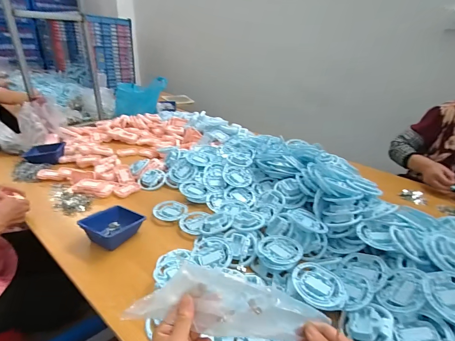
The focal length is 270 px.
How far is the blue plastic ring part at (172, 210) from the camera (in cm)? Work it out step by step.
Opposite edges: (152, 211), (188, 211)
Physical size ~ 11.6 cm
Size in the image = 188 - 152 = 36 px
Depth = focal length * physical size / size in the image = 270 * 11.6 / 36 = 87.0 cm
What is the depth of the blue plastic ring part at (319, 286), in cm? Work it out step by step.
Opposite edges: (292, 271), (345, 303)
Physical size ~ 13.3 cm
Size in the image = sqrt((345 - 292)**2 + (303 - 271)**2) = 62 px
Depth = focal length * physical size / size in the image = 270 * 13.3 / 62 = 57.9 cm
